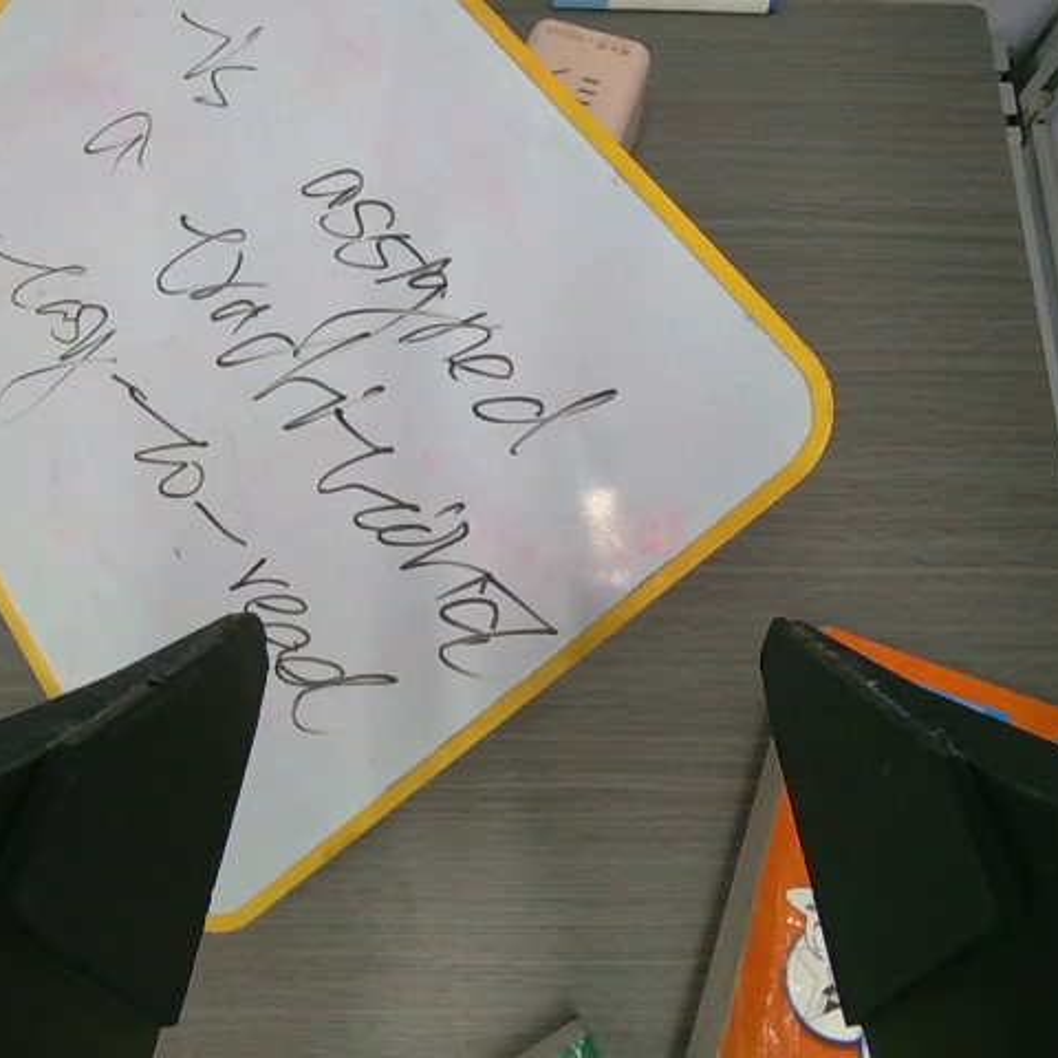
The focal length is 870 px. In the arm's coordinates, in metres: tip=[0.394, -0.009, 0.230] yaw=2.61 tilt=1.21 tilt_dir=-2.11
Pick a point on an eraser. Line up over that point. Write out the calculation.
Eraser: at (602, 67)
Going straight down, the gripper lands at: (514, 719)
Gap right in the image ≈ 0.037 m
Gap up in the image ≈ 0.288 m
Image right, in the arm's axes = (cos(yaw), sin(yaw)) = (cos(2.61), sin(2.61)) = (-0.862, 0.507)
Image up, in the arm's axes = (-sin(yaw), cos(yaw)) = (-0.507, -0.862)
Move = gap right · image right + gap up · image up = 0.037 · (-0.862, 0.507) + 0.288 · (-0.507, -0.862) = (-0.178, -0.229) m
Goal = tip + move = (0.394, -0.009) + (-0.178, -0.229) = (0.216, -0.238) m
Distance to move = √((-0.178)² + (-0.229)²) = 0.290 m
Lined up to begin with (within 0.02 m)? 0.290 ≥ 0.02, so no
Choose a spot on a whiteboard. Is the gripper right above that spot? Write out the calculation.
Whiteboard: at (261, 307)
Going straight down, the gripper lands at: (514, 719)
Gap right in the image ≈ -0.088 m
Gap up in the image ≈ 0.138 m
Image right, in the arm's axes = (cos(yaw), sin(yaw)) = (cos(2.61), sin(2.61)) = (-0.862, 0.507)
Image up, in the arm's axes = (-sin(yaw), cos(yaw)) = (-0.507, -0.862)
Move = gap right · image right + gap up · image up = -0.088 · (-0.862, 0.507) + 0.138 · (-0.507, -0.862) = (0.006, -0.164) m
Goal = tip + move = (0.394, -0.009) + (0.006, -0.164) = (0.400, -0.173) m
Distance to move = √(0.006² + (-0.164)²) = 0.164 m
Lined up (within 0.02 m)? 0.164 ≥ 0.02, so no
